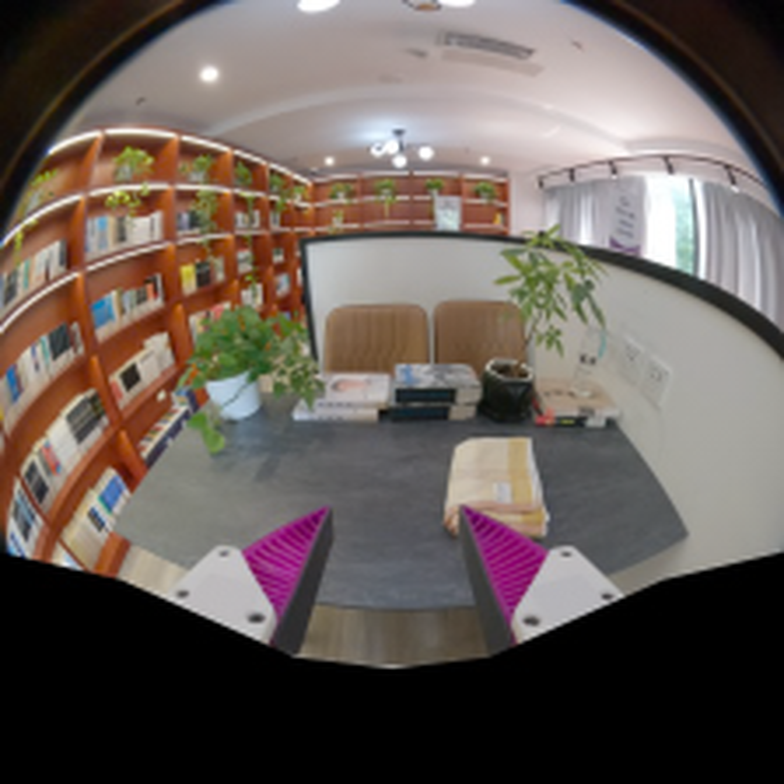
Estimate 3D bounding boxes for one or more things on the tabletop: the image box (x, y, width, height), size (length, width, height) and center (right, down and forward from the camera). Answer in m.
folded beige cloth: [444, 438, 106, 101], [0.177, 0.168, 0.064], [0.179, 0.164, 0.490] m

